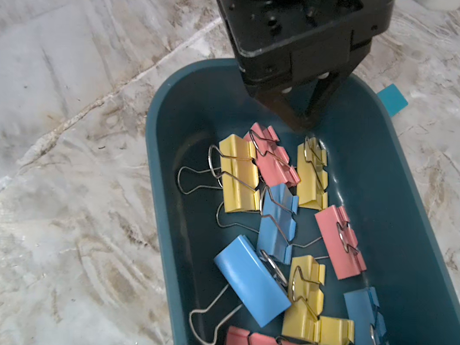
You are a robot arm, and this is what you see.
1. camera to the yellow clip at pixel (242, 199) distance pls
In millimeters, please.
207 mm.
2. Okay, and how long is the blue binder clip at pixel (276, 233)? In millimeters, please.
52 mm.
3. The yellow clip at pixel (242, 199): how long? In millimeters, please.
53 mm.
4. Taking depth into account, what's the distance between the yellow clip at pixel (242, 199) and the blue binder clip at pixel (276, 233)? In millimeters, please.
34 mm.
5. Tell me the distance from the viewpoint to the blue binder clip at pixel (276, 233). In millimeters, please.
209 mm.
